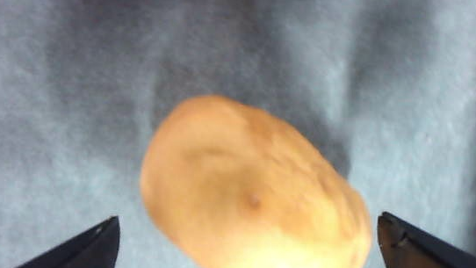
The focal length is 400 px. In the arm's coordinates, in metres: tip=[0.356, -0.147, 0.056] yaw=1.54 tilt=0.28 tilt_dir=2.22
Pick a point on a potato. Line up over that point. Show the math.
Potato: pixel (256, 203)
Spot straight below the gripper: (249, 227)
Offset right in the image ≈ 0.001 m
Offset up in the image ≈ 0.012 m
Image right, in the arm's axes = (cos(yaw), sin(yaw)) = (cos(1.54), sin(1.54)) = (0.031, 1.000)
Image up, in the arm's axes = (-sin(yaw), cos(yaw)) = (-1.000, 0.031)
Move = offset right × image right + offset up × image up = 0.001 × (0.031, 1.000) + 0.012 × (-1.000, 0.031) = (-0.012, 0.001) m
Goal = tip + move = (0.356, -0.147) + (-0.012, 0.001) = (0.344, -0.146) m
Distance to move = √((-0.012)² + 0.001²) = 0.012 m
Lined up already (within 0.02 m)? 0.012 < 0.02, so yes
